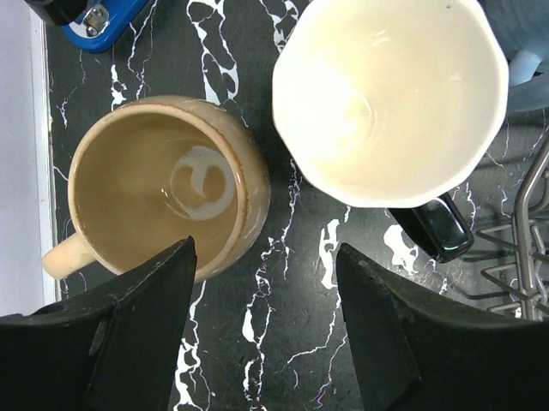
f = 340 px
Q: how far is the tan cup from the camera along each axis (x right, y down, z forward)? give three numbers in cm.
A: (-6.8, -2.5, 22.5)
